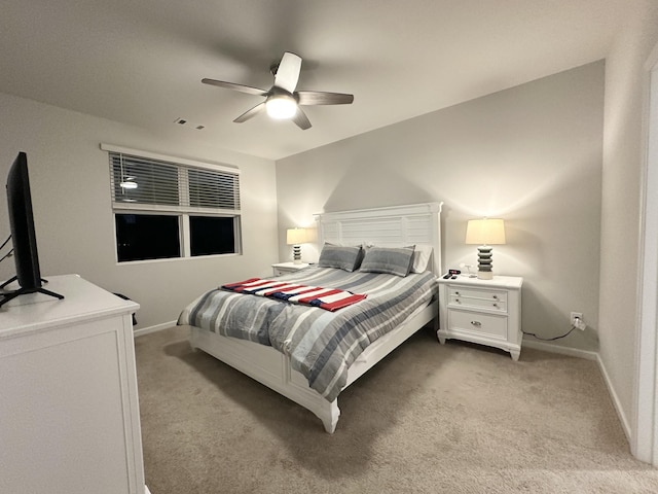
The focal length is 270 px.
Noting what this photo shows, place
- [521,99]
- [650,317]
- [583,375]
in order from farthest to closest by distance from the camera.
[521,99] → [583,375] → [650,317]

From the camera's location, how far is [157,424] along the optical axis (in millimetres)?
1672

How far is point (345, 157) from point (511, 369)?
3095 millimetres

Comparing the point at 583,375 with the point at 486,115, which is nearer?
the point at 583,375

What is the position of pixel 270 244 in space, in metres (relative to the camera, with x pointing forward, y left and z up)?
(4.76, 1.03, 0.05)

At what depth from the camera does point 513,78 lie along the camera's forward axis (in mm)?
2432

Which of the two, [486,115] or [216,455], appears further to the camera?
[486,115]

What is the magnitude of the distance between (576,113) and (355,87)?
192 centimetres

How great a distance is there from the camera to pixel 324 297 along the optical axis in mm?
2059

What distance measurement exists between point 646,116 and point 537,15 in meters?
0.97

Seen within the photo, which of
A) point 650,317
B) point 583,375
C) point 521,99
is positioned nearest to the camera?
point 650,317

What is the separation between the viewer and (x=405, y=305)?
7.54ft

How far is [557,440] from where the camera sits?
1.45 m

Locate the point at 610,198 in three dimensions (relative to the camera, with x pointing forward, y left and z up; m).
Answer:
(1.97, -2.06, 0.36)

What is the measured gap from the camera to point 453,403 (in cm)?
178

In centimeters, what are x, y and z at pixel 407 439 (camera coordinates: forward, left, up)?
(149, -44, -107)

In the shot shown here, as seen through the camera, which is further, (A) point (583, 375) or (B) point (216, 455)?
(A) point (583, 375)

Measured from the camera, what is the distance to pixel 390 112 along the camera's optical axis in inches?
120

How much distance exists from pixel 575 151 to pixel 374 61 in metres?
1.89

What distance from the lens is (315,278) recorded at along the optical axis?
3008 millimetres

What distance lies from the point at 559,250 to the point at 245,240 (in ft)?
13.0

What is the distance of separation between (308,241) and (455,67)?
2859 mm

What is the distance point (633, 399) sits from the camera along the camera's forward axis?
1.35 m
